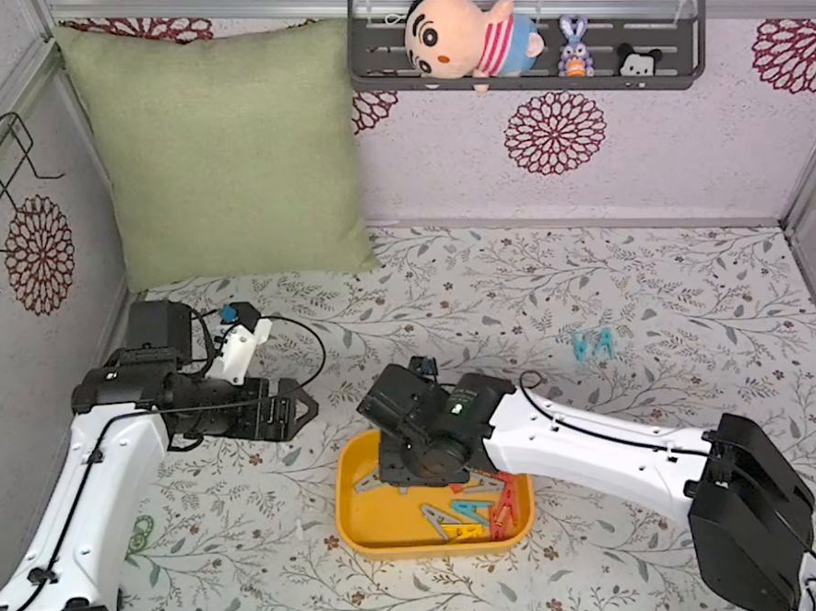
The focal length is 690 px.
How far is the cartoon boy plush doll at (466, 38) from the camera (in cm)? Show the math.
Real span ≈ 17.0 cm
Endpoints: (408, 5), (523, 72)
Span in the image = √((523 − 408)² + (72 − 5)²) = 133 px
Depth = focal length × real span / span in the image = 690 × 17.0 / 133 = 88.2 cm
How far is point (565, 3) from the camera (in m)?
0.95
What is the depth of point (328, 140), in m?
1.01
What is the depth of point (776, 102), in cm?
111.6
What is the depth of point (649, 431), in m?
0.53
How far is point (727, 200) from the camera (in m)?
1.26
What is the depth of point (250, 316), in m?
0.77
